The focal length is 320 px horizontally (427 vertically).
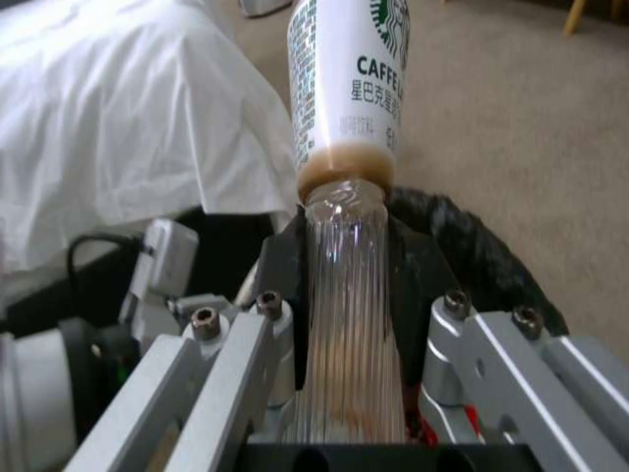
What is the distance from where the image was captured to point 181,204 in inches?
18.76

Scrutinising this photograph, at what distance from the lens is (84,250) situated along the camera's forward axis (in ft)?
1.582

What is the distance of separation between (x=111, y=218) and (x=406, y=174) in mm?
798

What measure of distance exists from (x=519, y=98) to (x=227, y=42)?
1.027 m

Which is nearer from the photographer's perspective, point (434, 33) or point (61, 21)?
point (61, 21)

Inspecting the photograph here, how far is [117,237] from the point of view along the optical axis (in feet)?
1.575

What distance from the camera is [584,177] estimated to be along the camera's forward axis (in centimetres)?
81.8

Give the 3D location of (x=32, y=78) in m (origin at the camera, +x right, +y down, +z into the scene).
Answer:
(-0.388, -0.159, 0.429)

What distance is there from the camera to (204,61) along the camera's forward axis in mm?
480

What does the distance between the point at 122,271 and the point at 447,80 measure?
4.117 ft

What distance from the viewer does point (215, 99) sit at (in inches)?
19.01

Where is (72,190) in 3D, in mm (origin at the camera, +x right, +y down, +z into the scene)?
(-349, -47, 446)

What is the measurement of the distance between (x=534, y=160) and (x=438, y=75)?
0.563 meters

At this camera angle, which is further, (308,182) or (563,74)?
(563,74)

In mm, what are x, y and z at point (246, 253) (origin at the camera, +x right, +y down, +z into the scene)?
(-133, 26, 596)

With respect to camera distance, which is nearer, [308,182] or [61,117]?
[308,182]

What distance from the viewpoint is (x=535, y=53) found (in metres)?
1.246

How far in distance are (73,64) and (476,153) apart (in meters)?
0.989

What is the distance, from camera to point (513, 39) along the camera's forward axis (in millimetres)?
1353

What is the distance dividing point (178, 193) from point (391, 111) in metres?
0.419

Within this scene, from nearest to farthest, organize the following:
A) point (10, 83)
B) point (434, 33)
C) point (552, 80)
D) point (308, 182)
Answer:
point (308, 182) → point (10, 83) → point (552, 80) → point (434, 33)

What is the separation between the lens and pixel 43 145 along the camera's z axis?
0.427m

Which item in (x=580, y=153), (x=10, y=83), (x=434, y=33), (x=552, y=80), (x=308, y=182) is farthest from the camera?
(x=434, y=33)
